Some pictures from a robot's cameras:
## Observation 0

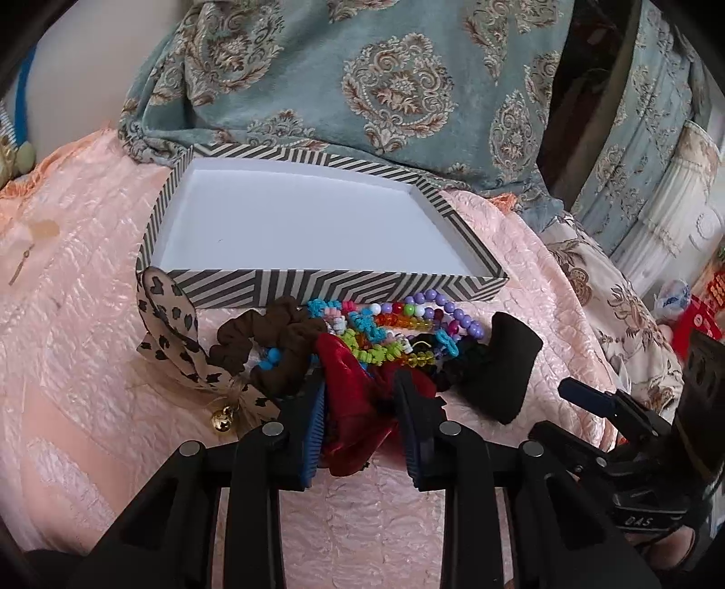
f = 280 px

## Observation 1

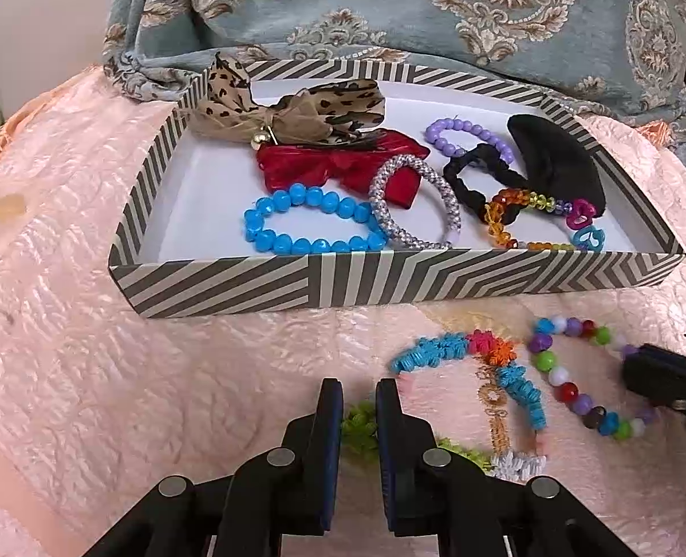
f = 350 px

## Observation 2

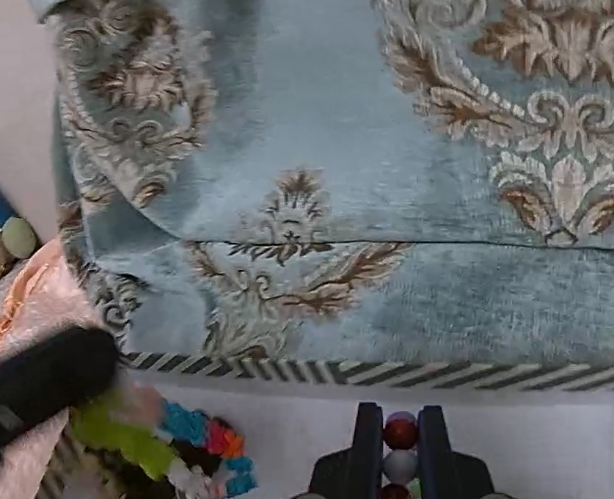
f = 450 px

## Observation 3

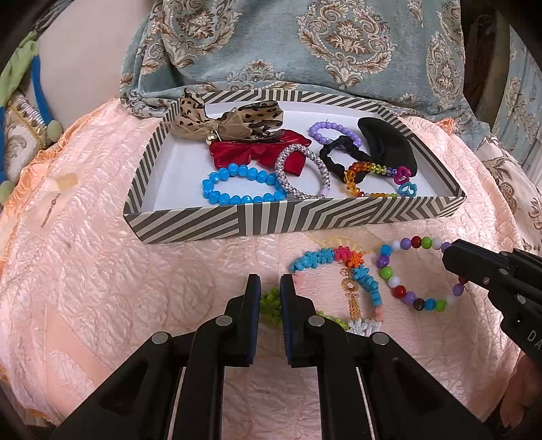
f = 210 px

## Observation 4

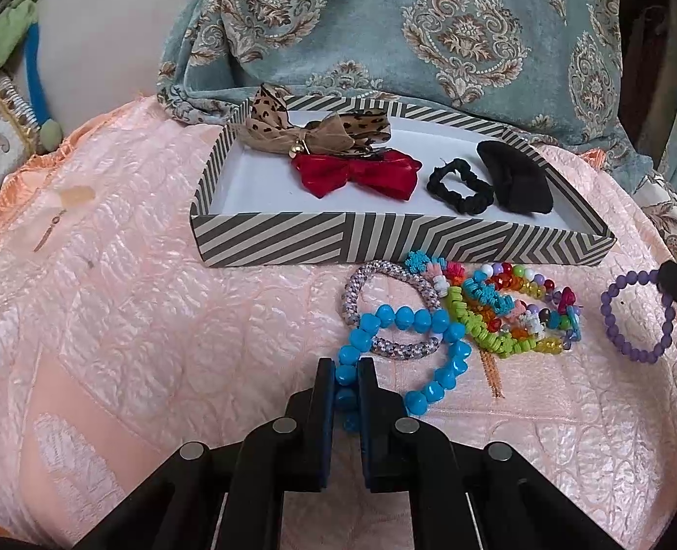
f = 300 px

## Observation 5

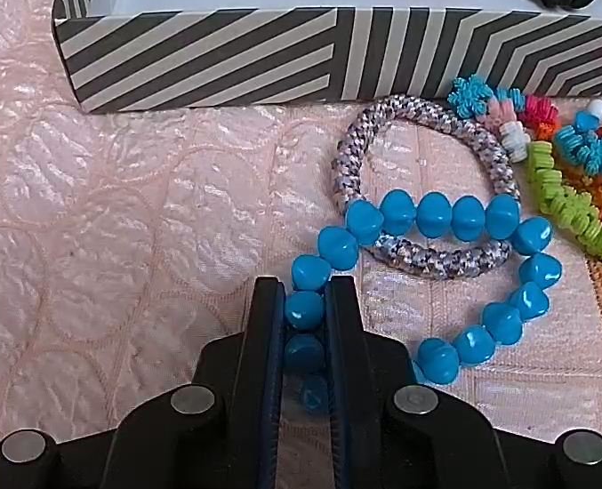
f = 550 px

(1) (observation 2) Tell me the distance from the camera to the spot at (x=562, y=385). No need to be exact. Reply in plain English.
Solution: About 0.17 metres from the camera.
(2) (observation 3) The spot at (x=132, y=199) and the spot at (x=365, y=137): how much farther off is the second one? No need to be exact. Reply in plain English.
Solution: Around 0.14 metres, I think.
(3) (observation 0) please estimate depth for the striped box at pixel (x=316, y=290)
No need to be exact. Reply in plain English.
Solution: That's 0.19 metres.
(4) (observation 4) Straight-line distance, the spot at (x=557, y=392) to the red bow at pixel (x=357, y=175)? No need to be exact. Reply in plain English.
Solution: Just about 0.20 metres.
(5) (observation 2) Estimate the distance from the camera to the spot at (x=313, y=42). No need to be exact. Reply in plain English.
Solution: Looks like 0.25 metres.
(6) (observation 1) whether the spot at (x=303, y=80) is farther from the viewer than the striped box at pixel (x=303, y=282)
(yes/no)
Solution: Yes
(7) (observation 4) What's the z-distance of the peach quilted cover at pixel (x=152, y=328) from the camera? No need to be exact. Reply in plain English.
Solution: 0.13 metres.
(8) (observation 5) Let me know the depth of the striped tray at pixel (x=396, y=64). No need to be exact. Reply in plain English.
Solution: Somewhere near 0.15 metres.
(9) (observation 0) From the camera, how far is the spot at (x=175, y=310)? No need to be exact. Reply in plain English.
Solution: I'd say 0.11 metres.
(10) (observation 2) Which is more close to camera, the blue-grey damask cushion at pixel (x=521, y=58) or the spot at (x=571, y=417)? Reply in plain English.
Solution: Closer: the spot at (x=571, y=417)
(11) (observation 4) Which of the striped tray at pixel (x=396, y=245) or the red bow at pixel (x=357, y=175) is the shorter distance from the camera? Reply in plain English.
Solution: It looks like the striped tray is nearer.
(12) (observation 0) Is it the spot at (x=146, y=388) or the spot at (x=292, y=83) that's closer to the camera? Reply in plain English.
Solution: the spot at (x=146, y=388)
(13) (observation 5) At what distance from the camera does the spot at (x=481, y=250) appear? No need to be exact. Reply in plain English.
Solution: About 0.13 metres.
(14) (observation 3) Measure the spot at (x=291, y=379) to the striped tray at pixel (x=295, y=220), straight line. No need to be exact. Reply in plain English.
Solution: 0.10 metres
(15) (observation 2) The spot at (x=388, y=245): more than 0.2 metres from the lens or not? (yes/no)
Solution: Yes
